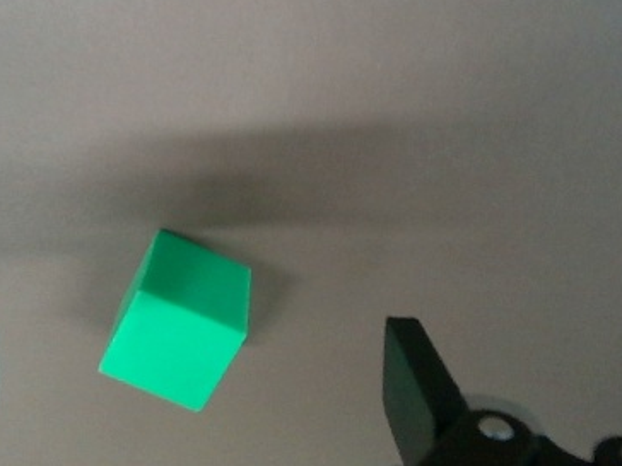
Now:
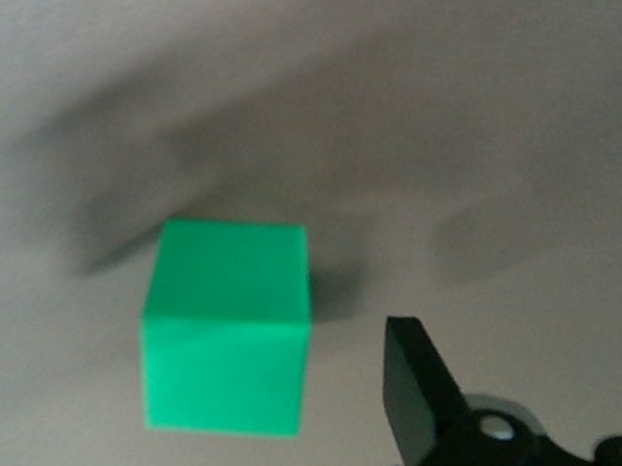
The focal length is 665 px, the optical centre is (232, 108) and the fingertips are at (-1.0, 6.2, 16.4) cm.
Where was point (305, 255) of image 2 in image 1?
[248, 284]
